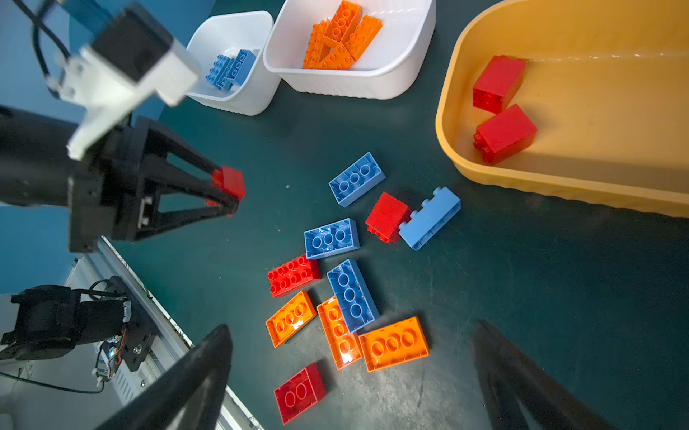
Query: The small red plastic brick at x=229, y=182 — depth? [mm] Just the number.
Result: 219
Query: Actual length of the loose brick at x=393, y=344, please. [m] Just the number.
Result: 0.066
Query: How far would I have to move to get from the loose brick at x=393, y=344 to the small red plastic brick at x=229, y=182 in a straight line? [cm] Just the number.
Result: 21.8
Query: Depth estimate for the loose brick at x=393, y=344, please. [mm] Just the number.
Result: 244
